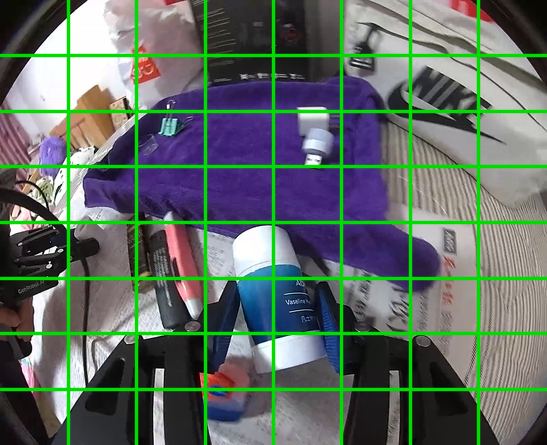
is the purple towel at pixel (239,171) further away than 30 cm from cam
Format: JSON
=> {"estimate": false}
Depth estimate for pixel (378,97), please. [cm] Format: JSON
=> {"estimate_cm": 18.4}
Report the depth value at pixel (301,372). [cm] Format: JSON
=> {"estimate_cm": 10.0}
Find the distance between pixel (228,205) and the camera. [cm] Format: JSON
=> {"estimate_cm": 12.3}
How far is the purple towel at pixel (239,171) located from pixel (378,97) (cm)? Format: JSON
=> {"estimate_cm": 17.9}
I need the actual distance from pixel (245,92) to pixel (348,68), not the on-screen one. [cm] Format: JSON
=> {"estimate_cm": 14.5}
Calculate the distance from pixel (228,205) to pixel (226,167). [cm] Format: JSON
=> {"estimate_cm": 8.4}
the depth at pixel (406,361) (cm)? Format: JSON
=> {"estimate_cm": 5.8}
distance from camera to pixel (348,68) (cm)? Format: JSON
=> {"estimate_cm": 20.3}
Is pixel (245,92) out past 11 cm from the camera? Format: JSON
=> {"estimate": true}
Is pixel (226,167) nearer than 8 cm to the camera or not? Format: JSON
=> {"estimate": false}
